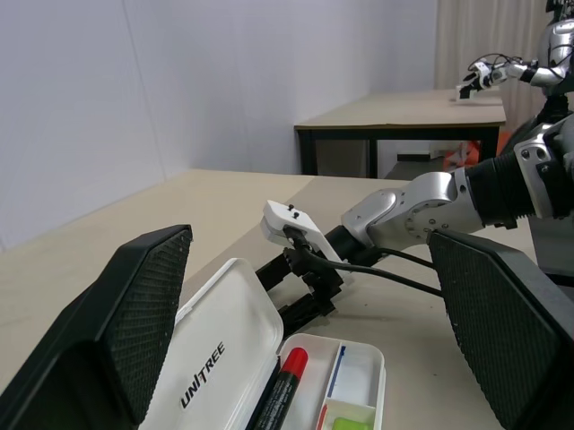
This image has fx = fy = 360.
- Depth check: is pixel x=124, y=14 in front of pixel x=356, y=374 from the camera's point of view?
- no
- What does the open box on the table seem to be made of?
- It seems to be made of smooth plastic.
- I need the actual distance from the case located at x=224, y=357 to pixel x=457, y=295, not the on-screen one. Round it. Reply in plain English.
- Around 0.20m, point to point.
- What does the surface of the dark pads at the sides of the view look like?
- Their inner faces have a fine, mesh-like texture.
- Between pixel x=290, y=218 and pixel x=144, y=381, which is nearer the lens? Reply in plain English.
- Pixel x=144, y=381 is in front.
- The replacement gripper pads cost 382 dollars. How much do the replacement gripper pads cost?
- 382 dollars
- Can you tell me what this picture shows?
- A robot arm reaches toward an open white case holding markers on a pale tabletop, with two dark gripper pads in the foreground and another robot arm at a table in the background.
